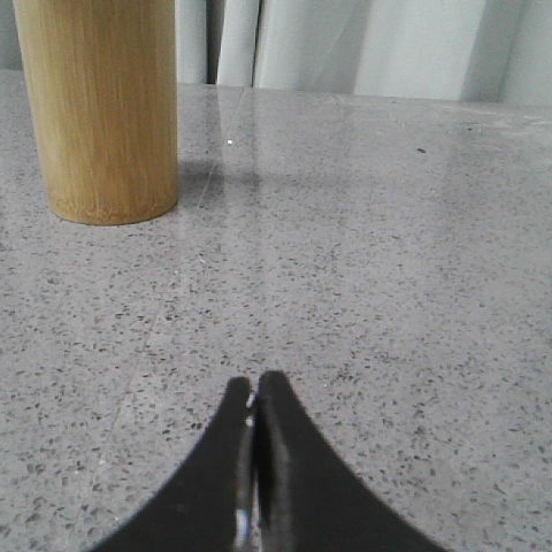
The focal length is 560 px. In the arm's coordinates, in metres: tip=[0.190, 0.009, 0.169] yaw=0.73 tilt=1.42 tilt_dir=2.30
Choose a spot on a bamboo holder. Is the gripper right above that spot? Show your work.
Bamboo holder: pixel (100, 109)
Spot straight below the gripper: below the picture
Error right in the picture: about -0.082 m
Error up in the picture: about 0.206 m
Picture right, in the arm's axes = (cos(yaw), sin(yaw)) = (cos(0.73), sin(0.73)) = (0.745, 0.667)
Picture up, in the arm's axes = (-sin(yaw), cos(yaw)) = (-0.667, 0.745)
Move = error right * picture right + error up * picture up = -0.082 * (0.745, 0.667) + 0.206 * (-0.667, 0.745) = (-0.198, 0.099) m
New position = tip + move = (0.190, 0.009) + (-0.198, 0.099) = (-0.008, 0.108) m
Length of the move = sqrt((-0.198)^2 + 0.099^2) = 0.221 m
Lined up (within 0.02 m)? 0.221 >= 0.02, so no
